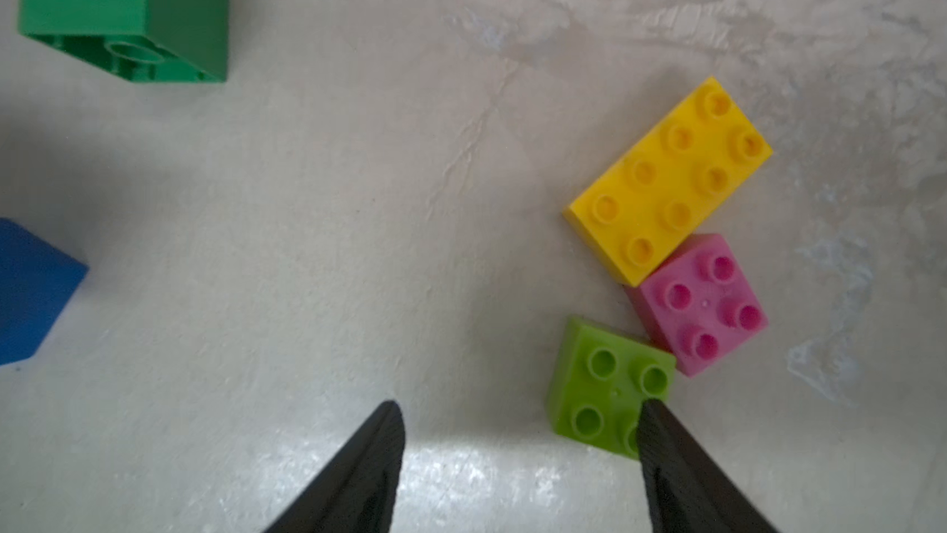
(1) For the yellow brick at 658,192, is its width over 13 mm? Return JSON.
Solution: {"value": true}
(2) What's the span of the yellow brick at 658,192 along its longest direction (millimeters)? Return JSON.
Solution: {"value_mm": 66}
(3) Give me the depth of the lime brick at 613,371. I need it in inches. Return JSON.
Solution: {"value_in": 4.5}
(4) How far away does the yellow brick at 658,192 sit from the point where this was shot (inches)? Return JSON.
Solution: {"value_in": 4.9}
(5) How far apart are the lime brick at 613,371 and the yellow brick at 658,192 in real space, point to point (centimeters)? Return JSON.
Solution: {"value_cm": 5.5}
